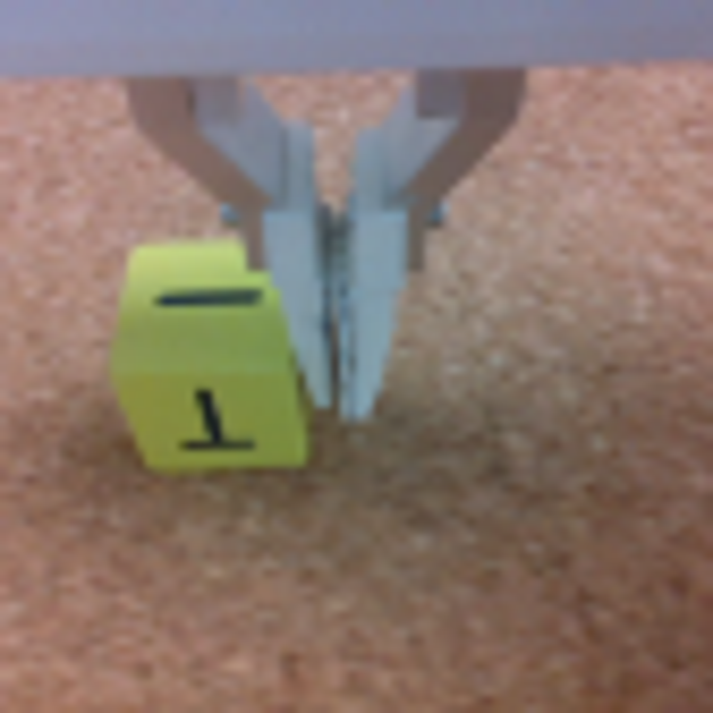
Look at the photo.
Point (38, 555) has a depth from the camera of 181 mm.
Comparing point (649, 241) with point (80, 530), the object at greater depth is point (649, 241).
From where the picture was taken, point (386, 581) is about 177 mm away.
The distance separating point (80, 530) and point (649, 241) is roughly 157 mm.
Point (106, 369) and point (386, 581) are 84 mm apart.
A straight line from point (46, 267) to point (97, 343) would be 31 mm long.
